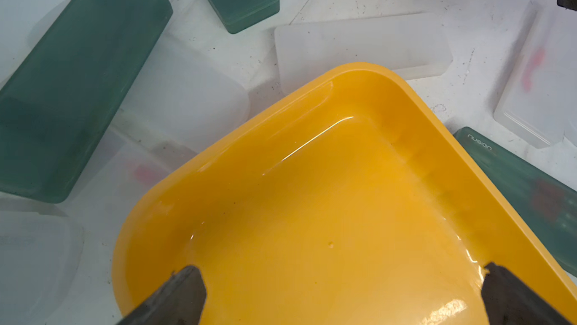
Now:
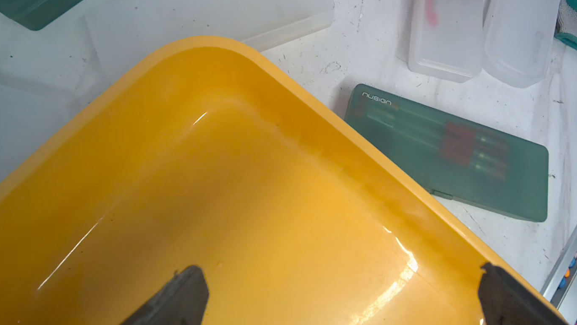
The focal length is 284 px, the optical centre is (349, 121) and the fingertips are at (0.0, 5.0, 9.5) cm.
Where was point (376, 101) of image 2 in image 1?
[478, 144]
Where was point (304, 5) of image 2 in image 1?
[427, 54]
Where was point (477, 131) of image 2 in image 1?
[566, 193]
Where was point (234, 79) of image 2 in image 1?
[372, 99]
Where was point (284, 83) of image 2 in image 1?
[424, 110]
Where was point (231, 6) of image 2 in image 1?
[373, 44]
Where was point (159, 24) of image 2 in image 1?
[322, 47]
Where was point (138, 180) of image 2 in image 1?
[280, 161]
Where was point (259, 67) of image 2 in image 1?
[405, 93]
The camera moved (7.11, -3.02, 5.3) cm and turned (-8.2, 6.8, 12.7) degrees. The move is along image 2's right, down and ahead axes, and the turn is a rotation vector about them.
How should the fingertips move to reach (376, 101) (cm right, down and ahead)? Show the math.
Same point in image 1: (478, 144)
Lens distortion: small
Without the rotation = (478, 144) rotated by (8.2, -6.8, -12.7) degrees = (437, 79)
Shift in x = 437 - 376 = 61 px
Pixels from centre = 437 - 349 = 88 px
Depth = (focal length * move right - pixels from centre * move ahead) / shift = (284 * 7.11 - 88 * 5.3) / 61 = (2019.24 - 466.4) / 61 = 1552.84 / 61 = 25.5 cm
Right of the camera = (x - centre x) * depth / focal length = (376 - 349) * 25.5 / 284 = 2.4 cm
Down from the camera = (y - centre y) * depth / focal length = (101 - 121) * 25.5 / 284 = -1.8 cm
From the fingertips = (right, down, depth) - fingertips = (2.4, -1.8, 25.5) - (0.0, 5.0, 9.5) = (2.4, -6.8, 16.0) cm
Between the fingers? no
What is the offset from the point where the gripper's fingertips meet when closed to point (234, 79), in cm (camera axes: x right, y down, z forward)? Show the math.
Same point in image 1: (372, 99)
Lens distortion: small
Without the rotation = (372, 99) rotated by (8.2, -6.8, -12.7) degrees = (329, 57)
Shift in x = 329 - 234 = 95 px
Pixels from centre = 329 - 349 = -20 px
Depth = (focal length * move right - pixels from centre * move ahead) / shift = (284 * 7.11 - (-20) * 5.3) / 95 = (2019.24 - (-106)) / 95 = 2125.24 / 95 = 22.4 cm
Right of the camera ~ -9.0 cm
Down from the camera ~ -3.1 cm
From the fingertips = (right, down, depth) - fingertips = (-9.0, -3.1, 22.4) - (0.0, 5.0, 9.5) = (-9.0, -8.1, 12.9) cm
Between the fingers? no
